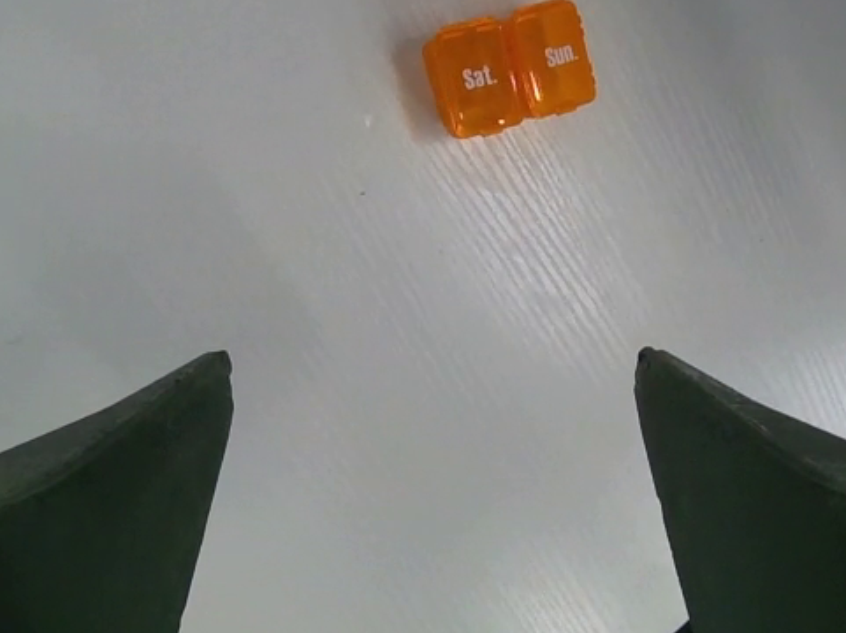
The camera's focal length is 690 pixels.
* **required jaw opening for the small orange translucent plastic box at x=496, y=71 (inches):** 1.4
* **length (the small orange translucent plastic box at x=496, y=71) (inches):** 2.4
